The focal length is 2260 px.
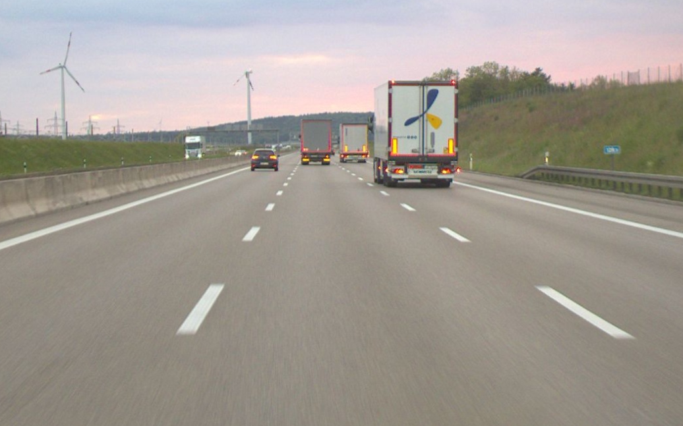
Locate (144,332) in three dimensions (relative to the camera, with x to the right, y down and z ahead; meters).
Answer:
(-1.59, 0.96, 18.26)

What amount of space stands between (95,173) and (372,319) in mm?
38323

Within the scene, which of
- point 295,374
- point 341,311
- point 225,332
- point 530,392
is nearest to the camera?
point 530,392

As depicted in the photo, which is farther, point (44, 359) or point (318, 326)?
point (318, 326)

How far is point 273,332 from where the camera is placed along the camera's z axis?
18.4m

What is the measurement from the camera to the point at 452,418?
12.6 meters

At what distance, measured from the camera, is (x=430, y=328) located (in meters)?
18.9

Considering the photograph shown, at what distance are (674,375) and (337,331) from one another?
4048 millimetres

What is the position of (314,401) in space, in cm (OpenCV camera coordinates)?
(-16, 111, 1343)

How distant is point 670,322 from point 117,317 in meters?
4.79

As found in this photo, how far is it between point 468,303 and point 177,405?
28.8 ft

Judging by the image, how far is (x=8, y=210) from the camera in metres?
41.3

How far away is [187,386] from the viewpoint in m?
14.2

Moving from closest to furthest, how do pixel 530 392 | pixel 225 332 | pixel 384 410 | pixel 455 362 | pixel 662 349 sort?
pixel 384 410, pixel 530 392, pixel 455 362, pixel 662 349, pixel 225 332

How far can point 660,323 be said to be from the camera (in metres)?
19.5

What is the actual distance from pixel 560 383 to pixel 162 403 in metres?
2.80

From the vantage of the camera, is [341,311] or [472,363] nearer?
[472,363]

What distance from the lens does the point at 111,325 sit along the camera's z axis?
18958mm

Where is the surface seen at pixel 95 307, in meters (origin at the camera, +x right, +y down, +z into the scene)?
(-2.27, 0.87, 20.90)

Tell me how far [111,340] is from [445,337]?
8.86 ft

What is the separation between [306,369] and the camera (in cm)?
1538

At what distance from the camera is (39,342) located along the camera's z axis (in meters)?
17.4

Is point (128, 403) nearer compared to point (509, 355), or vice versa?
point (128, 403)
